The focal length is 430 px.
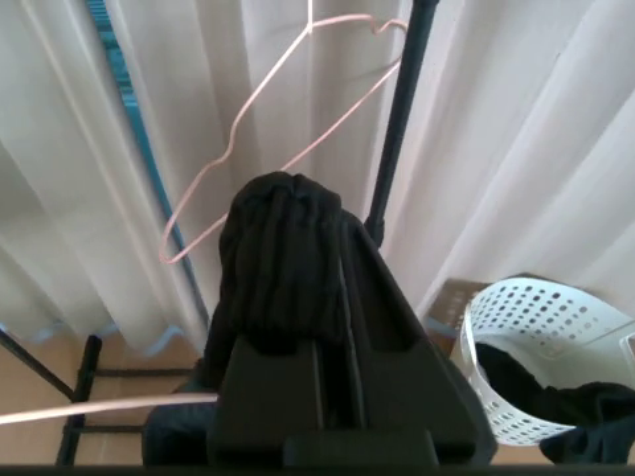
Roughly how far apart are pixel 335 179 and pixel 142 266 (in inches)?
21.98

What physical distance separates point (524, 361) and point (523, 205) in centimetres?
64.0

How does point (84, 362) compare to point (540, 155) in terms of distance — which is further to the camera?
point (84, 362)

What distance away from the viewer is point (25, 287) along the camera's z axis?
3.519ft

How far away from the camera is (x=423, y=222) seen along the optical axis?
37.21 inches

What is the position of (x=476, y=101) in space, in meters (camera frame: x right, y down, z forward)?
(0.241, -0.209, 0.666)

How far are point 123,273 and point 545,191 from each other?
958 mm

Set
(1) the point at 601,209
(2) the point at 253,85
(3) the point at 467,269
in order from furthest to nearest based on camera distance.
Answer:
1. (3) the point at 467,269
2. (1) the point at 601,209
3. (2) the point at 253,85

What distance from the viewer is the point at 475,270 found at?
1077 mm

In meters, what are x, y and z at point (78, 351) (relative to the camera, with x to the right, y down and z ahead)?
(-0.778, 0.369, 1.317)

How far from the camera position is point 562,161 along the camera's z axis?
74.8 centimetres

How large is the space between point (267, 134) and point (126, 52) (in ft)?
0.83

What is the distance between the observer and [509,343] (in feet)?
4.24

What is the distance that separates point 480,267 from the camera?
106.4 cm

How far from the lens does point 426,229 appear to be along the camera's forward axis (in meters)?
0.96

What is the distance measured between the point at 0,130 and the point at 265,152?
44.9 centimetres

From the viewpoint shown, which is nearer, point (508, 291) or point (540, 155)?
point (540, 155)

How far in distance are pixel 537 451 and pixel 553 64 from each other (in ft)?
3.23

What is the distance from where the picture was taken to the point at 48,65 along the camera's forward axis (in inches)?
23.39

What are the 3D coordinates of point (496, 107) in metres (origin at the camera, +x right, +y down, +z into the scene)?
(0.272, -0.199, 0.670)

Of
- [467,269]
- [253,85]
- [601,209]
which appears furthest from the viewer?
[467,269]

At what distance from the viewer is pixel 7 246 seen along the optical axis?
903 mm

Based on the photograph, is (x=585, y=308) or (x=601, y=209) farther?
(x=585, y=308)
